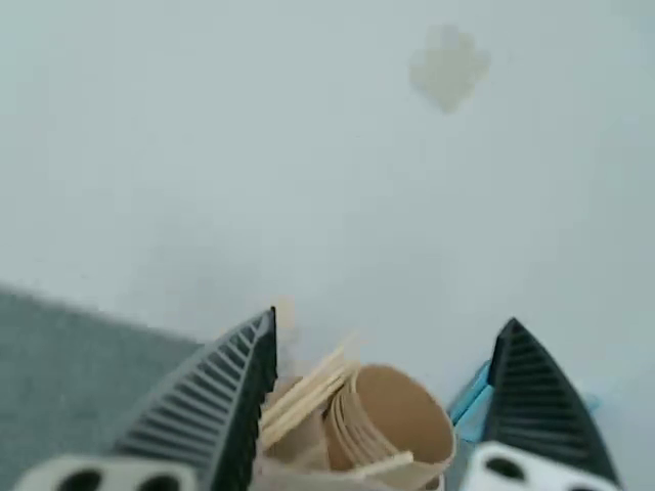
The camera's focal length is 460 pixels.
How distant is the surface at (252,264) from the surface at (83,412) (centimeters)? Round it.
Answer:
19 centimetres
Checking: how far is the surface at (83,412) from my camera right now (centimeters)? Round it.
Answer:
About 35 centimetres from the camera.
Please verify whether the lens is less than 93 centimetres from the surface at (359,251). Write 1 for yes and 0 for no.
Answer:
1
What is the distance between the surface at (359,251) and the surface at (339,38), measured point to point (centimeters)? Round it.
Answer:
roughly 20 centimetres
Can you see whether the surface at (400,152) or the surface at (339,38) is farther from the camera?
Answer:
My answer is the surface at (400,152).
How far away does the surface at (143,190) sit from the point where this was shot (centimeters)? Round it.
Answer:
Somewhere near 39 centimetres.
